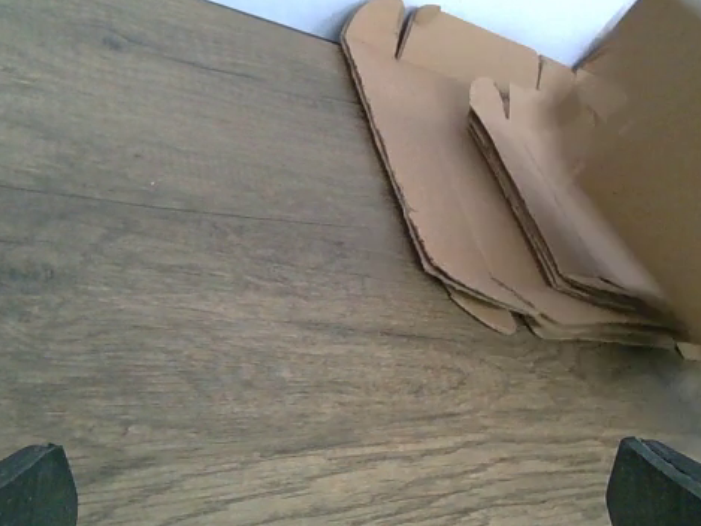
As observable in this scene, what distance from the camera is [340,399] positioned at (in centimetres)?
28.6

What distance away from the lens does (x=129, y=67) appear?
36.2 cm

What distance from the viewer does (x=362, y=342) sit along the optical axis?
1.035 feet

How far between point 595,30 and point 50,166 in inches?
22.84

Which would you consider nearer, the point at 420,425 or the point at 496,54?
the point at 420,425

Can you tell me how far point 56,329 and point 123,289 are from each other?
0.036 metres

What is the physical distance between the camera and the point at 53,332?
0.772 feet

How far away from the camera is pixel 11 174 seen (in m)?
0.271

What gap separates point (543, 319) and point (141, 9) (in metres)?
0.345

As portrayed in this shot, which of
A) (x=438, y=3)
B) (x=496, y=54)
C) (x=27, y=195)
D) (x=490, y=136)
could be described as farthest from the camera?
(x=496, y=54)

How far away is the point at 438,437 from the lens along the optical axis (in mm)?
302

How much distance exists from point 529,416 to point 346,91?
285 mm

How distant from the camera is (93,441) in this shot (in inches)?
8.56

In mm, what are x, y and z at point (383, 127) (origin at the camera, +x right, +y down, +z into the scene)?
(25, -103, 449)

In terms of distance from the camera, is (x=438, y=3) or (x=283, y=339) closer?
(x=283, y=339)

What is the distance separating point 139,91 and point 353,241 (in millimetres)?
159

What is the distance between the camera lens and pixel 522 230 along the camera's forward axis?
453 mm

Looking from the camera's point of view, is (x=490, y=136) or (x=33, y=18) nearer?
(x=33, y=18)

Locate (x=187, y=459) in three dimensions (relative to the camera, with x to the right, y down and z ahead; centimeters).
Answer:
(-6.5, 7.8, 23.1)

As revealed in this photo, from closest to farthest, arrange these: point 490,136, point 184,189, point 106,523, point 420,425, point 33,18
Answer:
point 106,523, point 420,425, point 184,189, point 33,18, point 490,136

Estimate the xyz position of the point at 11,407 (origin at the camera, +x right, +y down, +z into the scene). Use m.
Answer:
(-0.125, 0.053, 0.210)

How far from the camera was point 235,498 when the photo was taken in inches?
9.10
